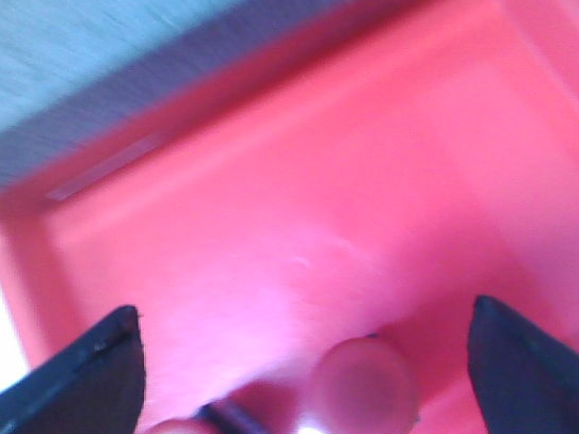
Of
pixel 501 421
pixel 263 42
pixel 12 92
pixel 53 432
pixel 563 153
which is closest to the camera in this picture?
pixel 53 432

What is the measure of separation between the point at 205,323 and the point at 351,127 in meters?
0.13

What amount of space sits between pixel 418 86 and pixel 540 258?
0.11 meters

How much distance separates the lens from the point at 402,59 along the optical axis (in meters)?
0.29

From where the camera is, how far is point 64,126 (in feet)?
0.76

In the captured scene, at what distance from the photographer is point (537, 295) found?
25.5cm

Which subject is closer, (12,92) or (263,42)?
(12,92)

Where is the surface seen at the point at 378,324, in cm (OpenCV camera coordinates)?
(4.4, 5.4, 26.5)

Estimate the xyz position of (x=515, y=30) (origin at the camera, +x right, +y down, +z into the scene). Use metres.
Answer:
(0.125, -0.103, 0.286)

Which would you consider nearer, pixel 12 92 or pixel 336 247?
pixel 12 92

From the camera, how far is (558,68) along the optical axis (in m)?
0.28

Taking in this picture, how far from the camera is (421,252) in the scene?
0.885 feet

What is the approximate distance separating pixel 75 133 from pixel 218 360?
5.18 inches

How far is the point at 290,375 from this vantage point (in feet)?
0.88

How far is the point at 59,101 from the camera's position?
0.709 ft

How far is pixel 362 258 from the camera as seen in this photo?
27.4 centimetres

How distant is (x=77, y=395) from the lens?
85 mm

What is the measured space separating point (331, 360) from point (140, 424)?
0.429ft

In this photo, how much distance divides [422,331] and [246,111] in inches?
6.03

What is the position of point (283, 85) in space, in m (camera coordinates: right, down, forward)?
(-0.004, -0.075, 0.300)

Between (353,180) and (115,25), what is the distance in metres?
0.14

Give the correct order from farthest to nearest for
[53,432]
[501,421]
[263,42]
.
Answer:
1. [263,42]
2. [501,421]
3. [53,432]

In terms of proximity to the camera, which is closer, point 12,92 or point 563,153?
point 12,92
